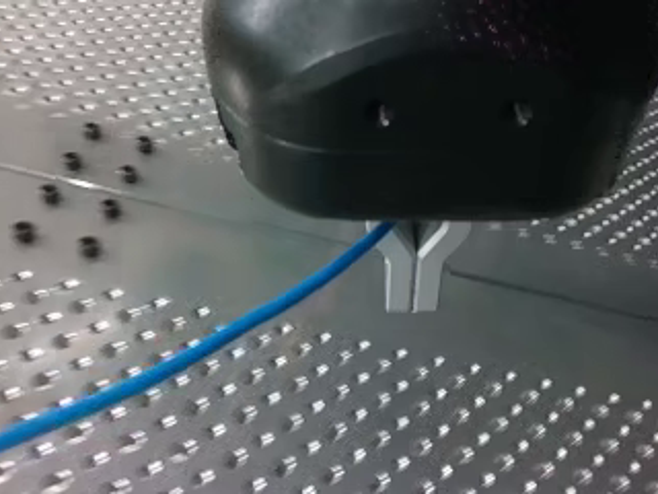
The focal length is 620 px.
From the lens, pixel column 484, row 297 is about 36 cm away.
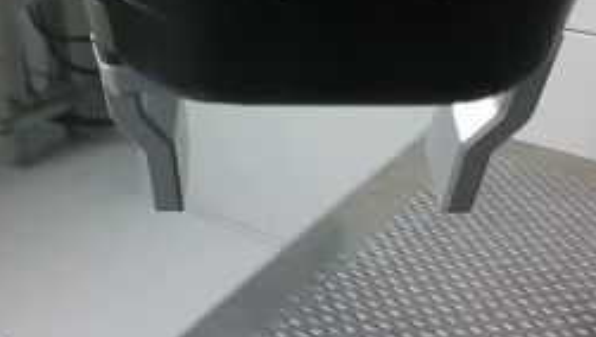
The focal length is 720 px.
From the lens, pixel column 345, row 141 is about 160 cm away.
